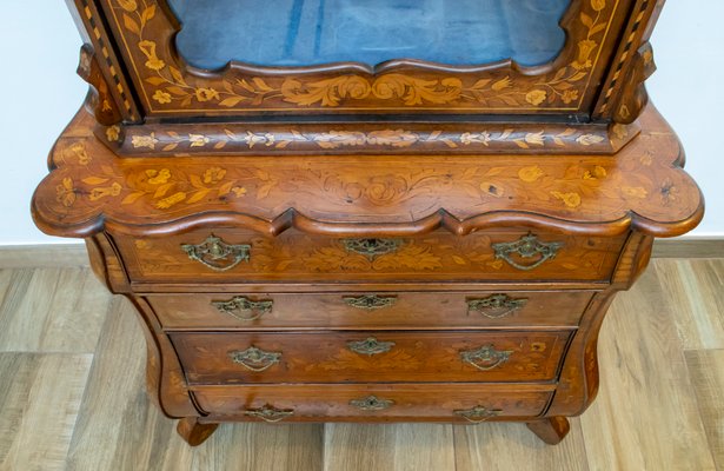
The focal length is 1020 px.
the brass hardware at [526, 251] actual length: 0.1 meters
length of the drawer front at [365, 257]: 0.8 meters
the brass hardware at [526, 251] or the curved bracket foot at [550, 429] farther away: The curved bracket foot
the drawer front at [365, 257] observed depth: 1.6 meters
